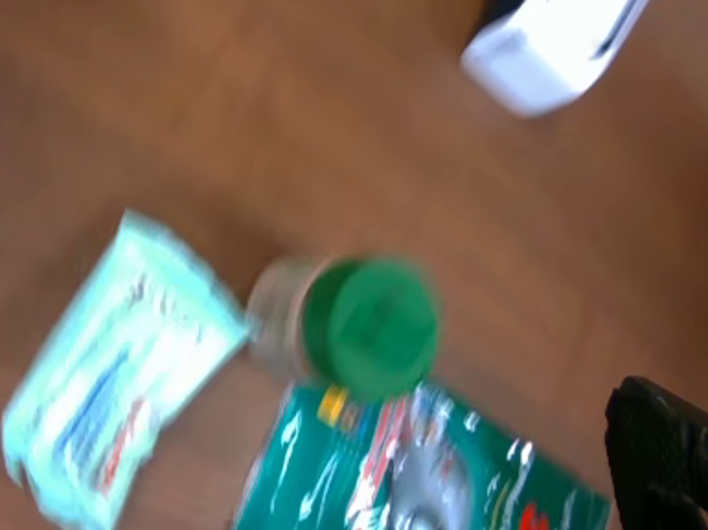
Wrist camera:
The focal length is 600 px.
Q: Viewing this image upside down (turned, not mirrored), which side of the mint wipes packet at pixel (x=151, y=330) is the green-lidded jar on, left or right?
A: Left
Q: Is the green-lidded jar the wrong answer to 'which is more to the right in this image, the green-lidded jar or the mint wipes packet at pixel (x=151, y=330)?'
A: No
